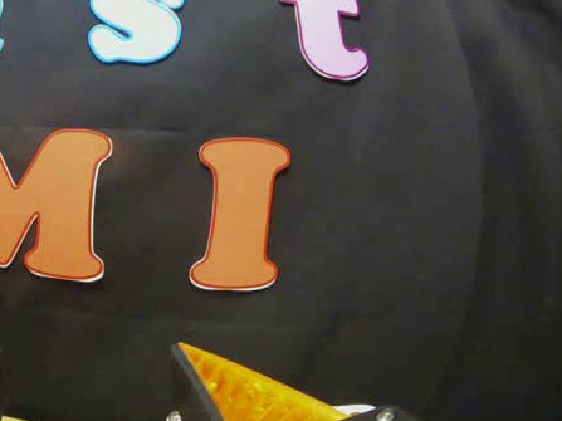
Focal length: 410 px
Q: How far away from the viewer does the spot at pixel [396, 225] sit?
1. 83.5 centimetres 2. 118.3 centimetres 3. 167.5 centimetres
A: 1
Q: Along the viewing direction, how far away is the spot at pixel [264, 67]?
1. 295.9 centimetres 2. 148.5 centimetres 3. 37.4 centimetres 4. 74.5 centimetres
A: 4
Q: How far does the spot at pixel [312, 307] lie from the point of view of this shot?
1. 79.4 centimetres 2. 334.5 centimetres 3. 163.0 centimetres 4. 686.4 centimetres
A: 1
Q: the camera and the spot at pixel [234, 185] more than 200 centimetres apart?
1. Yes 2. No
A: 2
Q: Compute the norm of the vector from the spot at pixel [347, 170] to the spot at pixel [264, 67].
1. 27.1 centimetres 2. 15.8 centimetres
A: 1
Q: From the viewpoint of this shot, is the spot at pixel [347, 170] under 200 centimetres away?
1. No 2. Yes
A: 2
